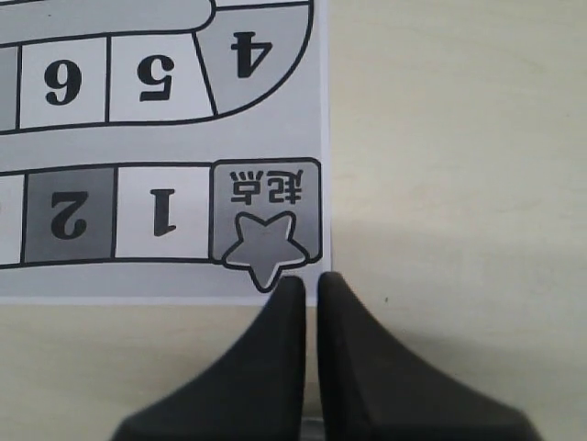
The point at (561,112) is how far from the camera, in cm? I'd estimate 20.3 centimetres.
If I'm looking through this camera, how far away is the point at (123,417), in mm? Somewhere near 209 millimetres.
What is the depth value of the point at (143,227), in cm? It's 21.7 centimetres away.
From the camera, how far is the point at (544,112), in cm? It's 20.4 centimetres away.
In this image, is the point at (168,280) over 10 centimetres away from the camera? yes
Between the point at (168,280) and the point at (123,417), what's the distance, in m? ~0.065 metres
